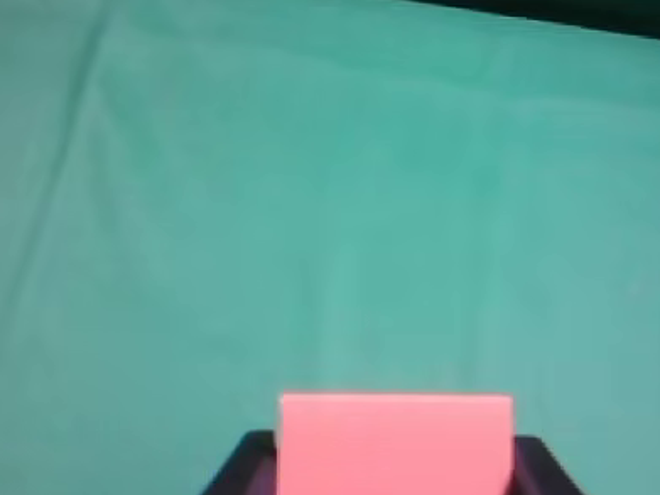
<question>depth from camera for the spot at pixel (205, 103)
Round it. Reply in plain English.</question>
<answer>In camera coordinates, the spot at pixel (205, 103) has a depth of 46 cm.</answer>
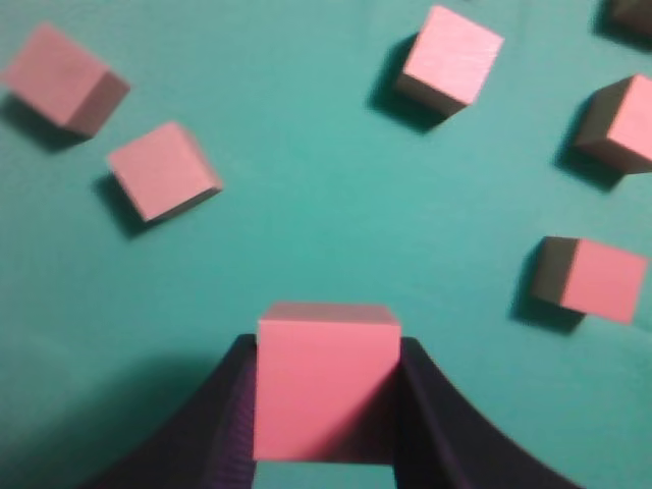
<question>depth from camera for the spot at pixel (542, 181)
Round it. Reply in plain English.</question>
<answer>In camera coordinates, the spot at pixel (542, 181) has a depth of 23 cm.</answer>
